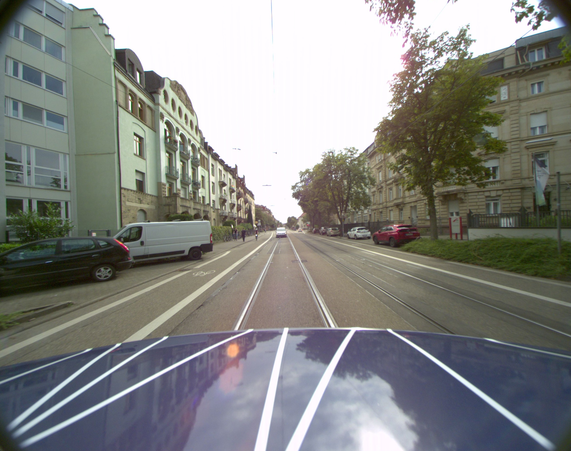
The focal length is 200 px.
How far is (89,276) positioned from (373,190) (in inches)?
1719

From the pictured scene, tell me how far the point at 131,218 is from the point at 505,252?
2402cm

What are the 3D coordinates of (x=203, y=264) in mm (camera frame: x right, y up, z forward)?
(-4445, -1965, 10732)

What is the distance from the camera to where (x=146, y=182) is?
1967 centimetres

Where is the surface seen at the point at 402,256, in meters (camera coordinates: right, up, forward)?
(6.58, -1.62, 11.38)

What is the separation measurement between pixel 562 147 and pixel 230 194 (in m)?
49.4

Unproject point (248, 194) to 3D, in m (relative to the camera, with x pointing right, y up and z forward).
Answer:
(-14.35, 12.58, 75.53)

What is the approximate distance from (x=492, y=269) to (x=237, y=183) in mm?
56859

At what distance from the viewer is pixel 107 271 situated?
6.97m

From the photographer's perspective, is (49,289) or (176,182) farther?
(176,182)

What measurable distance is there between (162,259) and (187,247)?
4.20ft

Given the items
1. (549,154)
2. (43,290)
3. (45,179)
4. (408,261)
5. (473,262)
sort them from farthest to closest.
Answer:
(549,154)
(45,179)
(408,261)
(473,262)
(43,290)

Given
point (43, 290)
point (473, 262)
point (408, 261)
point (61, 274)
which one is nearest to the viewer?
point (61, 274)

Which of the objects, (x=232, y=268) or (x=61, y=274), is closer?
(x=61, y=274)

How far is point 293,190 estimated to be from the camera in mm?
47073

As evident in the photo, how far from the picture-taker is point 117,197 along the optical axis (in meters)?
16.2

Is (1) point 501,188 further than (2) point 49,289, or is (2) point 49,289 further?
(1) point 501,188

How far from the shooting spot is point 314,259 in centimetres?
1085

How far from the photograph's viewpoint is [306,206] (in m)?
53.8

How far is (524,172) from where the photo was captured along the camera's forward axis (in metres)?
19.6

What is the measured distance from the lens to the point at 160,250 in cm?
999

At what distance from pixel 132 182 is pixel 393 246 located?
22.3 meters

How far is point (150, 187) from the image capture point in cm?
2027
